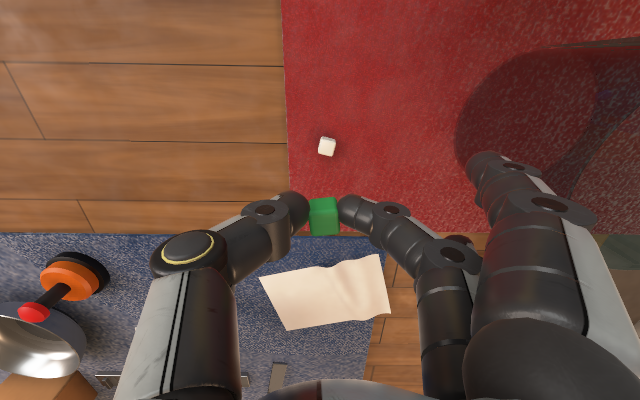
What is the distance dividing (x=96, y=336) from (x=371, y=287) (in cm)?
58.9

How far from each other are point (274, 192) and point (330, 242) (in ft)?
0.401

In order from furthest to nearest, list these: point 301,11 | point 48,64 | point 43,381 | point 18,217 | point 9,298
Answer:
point 43,381 > point 9,298 > point 18,217 > point 48,64 > point 301,11

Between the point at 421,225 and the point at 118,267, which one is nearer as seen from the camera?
the point at 421,225

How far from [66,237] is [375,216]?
0.508 m

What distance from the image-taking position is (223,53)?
0.272 metres

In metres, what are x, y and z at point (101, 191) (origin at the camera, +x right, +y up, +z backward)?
(-0.322, 0.013, -0.355)

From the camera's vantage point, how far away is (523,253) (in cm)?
5.9

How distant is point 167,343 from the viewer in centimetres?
6.4

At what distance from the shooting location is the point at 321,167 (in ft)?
1.091

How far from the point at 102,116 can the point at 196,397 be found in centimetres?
38.1

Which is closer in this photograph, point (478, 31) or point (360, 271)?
point (478, 31)

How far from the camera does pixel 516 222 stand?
73mm

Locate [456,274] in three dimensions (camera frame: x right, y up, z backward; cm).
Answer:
(5.2, -2.8, -9.1)

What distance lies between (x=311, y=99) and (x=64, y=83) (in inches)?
11.59

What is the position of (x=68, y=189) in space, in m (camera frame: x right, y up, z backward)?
(-0.369, 0.015, -0.353)

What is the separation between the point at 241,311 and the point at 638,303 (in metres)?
2.553

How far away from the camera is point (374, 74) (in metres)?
0.278

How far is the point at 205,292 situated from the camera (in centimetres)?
8.1

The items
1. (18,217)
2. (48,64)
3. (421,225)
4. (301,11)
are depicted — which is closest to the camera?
(421,225)

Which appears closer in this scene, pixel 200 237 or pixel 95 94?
pixel 200 237

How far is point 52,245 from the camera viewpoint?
0.394m

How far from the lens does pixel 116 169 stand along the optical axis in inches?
13.32
